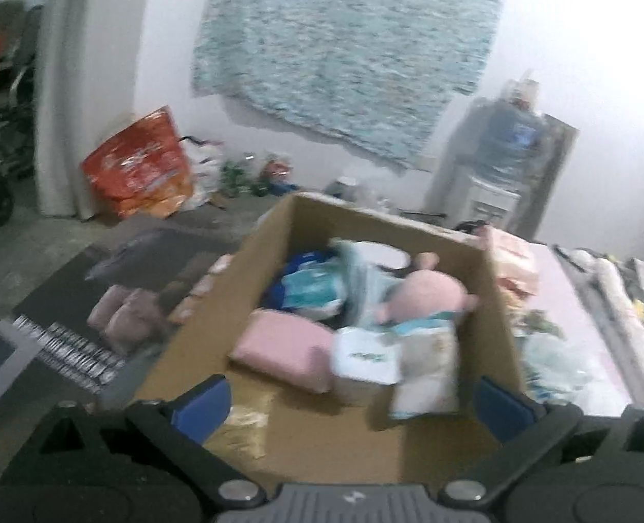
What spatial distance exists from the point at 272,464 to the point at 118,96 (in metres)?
1.422

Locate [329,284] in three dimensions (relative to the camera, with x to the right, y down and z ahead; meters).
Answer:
(0.009, 0.027, 0.454)

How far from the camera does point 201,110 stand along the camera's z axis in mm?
1794

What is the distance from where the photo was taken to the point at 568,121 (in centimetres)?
159.0

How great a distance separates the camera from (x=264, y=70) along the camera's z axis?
5.433 feet

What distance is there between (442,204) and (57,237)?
1837mm

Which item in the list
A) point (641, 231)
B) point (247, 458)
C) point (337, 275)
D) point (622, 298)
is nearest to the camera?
point (247, 458)

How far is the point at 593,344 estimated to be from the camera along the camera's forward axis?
0.547 metres

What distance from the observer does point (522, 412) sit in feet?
0.291

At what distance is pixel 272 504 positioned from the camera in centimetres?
5.4

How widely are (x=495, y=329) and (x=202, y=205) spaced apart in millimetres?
1482

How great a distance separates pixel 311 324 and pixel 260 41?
1.628m

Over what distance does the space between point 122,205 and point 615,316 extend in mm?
1543

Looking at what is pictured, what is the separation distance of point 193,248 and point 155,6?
1.381 m

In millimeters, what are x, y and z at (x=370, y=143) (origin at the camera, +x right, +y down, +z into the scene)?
(229, -581, 1819)

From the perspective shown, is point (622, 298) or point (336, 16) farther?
point (336, 16)

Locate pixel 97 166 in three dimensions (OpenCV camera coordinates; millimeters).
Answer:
(-829, -357, 1211)

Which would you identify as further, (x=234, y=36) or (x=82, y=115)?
(x=234, y=36)

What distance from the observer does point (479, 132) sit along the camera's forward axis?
173.5cm

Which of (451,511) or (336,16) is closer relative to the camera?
(451,511)

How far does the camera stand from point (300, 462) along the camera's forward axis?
314 mm

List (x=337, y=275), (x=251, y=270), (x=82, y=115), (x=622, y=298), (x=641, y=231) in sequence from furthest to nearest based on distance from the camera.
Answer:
(x=641, y=231) → (x=82, y=115) → (x=622, y=298) → (x=337, y=275) → (x=251, y=270)

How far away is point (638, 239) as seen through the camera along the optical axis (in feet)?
6.062
